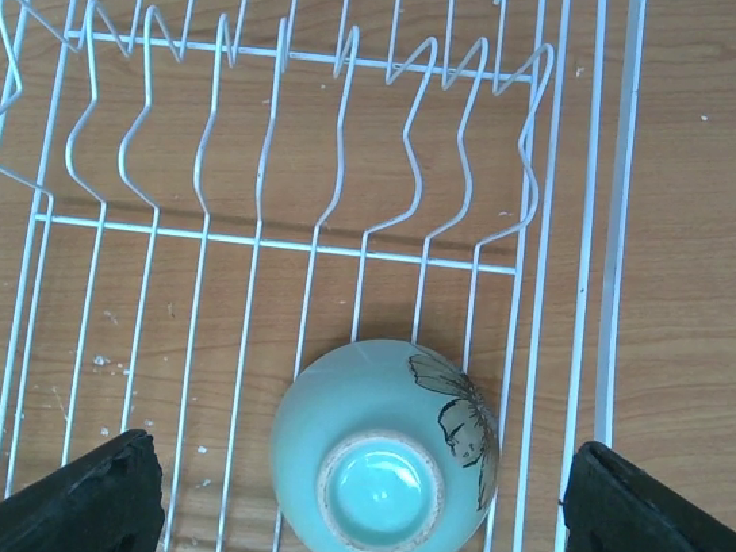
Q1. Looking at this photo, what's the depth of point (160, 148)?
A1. ~31.7 cm.

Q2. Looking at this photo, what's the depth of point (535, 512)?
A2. ~28.5 cm.

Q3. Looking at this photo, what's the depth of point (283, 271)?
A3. ~30.6 cm.

